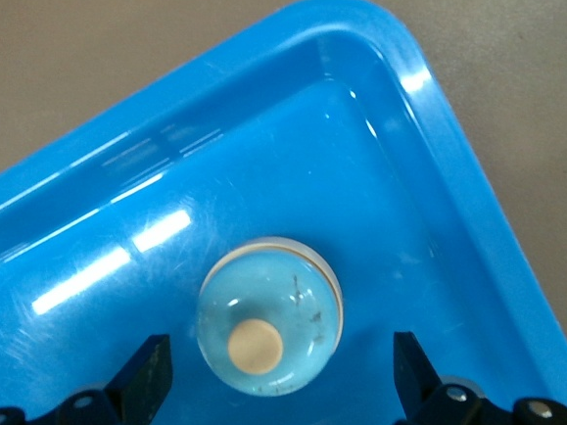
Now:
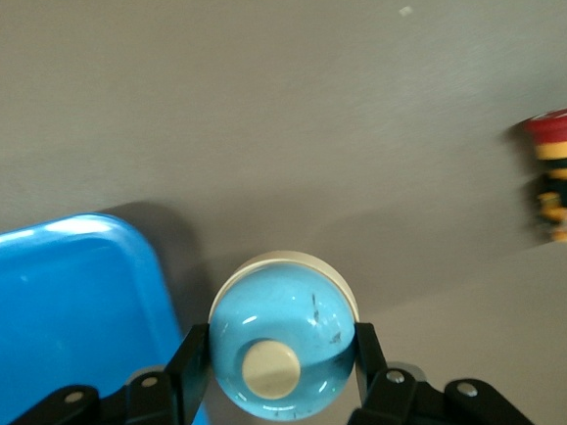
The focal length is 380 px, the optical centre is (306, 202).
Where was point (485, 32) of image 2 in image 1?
out of view
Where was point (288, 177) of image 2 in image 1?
out of view
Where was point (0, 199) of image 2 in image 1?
[158, 64]
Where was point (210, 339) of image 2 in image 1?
on the gripper
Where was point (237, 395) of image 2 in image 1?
moved
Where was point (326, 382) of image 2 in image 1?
moved
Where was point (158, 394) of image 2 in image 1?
on the gripper
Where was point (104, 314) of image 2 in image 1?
[324, 188]
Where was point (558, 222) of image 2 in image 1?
out of view
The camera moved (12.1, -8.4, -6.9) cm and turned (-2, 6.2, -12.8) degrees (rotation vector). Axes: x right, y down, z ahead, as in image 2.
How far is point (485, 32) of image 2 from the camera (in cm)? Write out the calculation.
Same point in image 1: out of view, so can't triangulate
Depth by eye: about 22.8 cm
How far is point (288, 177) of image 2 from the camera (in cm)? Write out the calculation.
Same point in image 1: out of view, so can't triangulate
Depth by eye: about 23.6 cm
